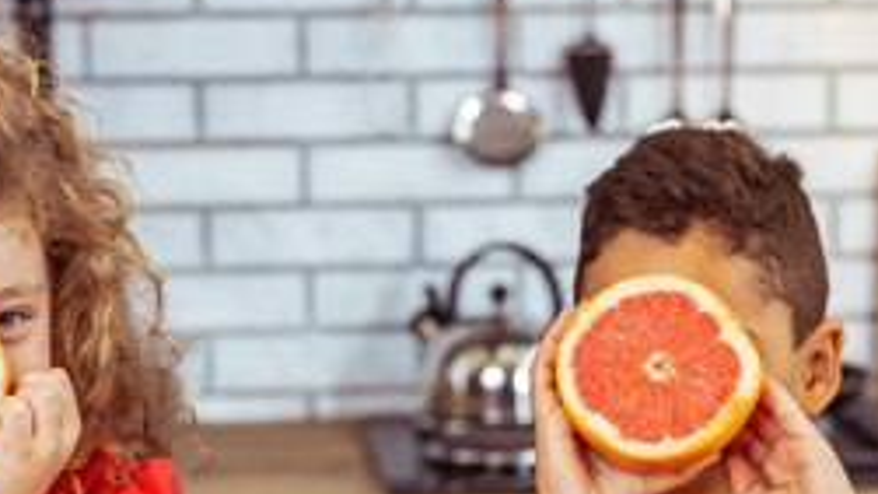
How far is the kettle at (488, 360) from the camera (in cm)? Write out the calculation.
Endpoints: (504, 239), (452, 479)
Physical span ~ 33.5 cm
Span in the image = sqrt((504 - 452)**2 + (479 - 239)**2) = 246 px
Focal length ~ 2930 px
Depth = focal length * physical span / span in the image = 2930 * 33.5 / 246 = 399.0 cm
